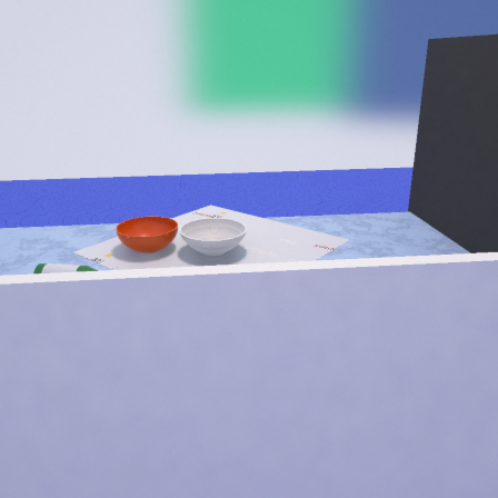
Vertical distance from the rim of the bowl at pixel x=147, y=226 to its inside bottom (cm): 5.0
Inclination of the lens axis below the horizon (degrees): 22
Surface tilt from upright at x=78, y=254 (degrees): 89
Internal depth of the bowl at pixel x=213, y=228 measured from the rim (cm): 4.4
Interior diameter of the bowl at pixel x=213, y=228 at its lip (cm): 13.7
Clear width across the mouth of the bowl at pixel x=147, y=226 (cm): 12.9
